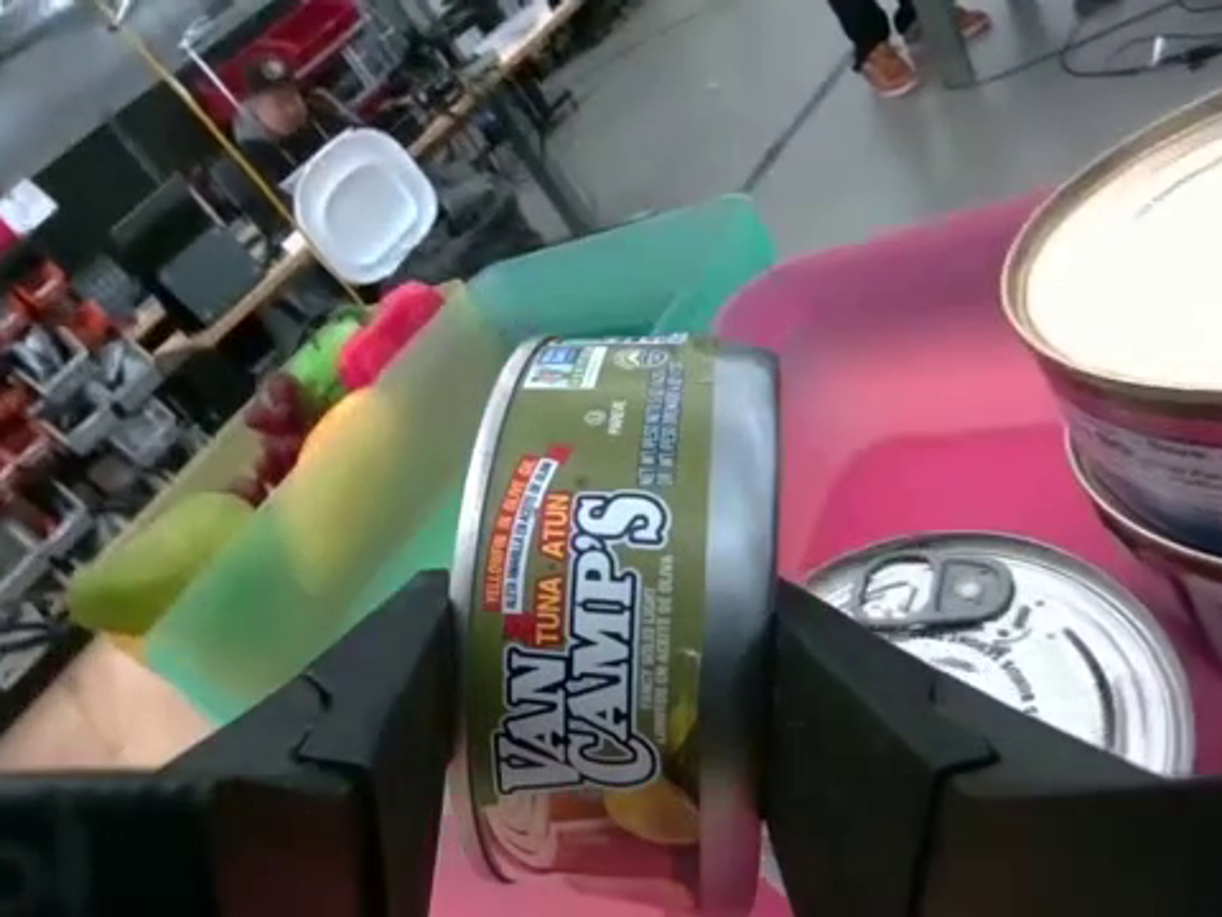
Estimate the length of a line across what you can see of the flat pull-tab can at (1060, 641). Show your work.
Physical span: about 6.5 cm
Edge pixels: (879, 546), (1192, 711)
Span in the image = sqrt((1192 - 879)^2 + (711 - 546)^2) = 354 px
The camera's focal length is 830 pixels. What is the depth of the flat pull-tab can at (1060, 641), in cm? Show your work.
Distance from the camera = focal length * physical span / span in the image = 830 * 6.5 / 354 = 15.2 cm
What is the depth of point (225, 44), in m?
4.430
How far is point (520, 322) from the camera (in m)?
0.438
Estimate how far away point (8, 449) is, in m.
1.977
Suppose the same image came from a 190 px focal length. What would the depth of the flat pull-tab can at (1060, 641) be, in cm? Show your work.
Distance from the camera = focal length * physical span / span in the image = 190 * 6.5 / 354 = 3.5 cm
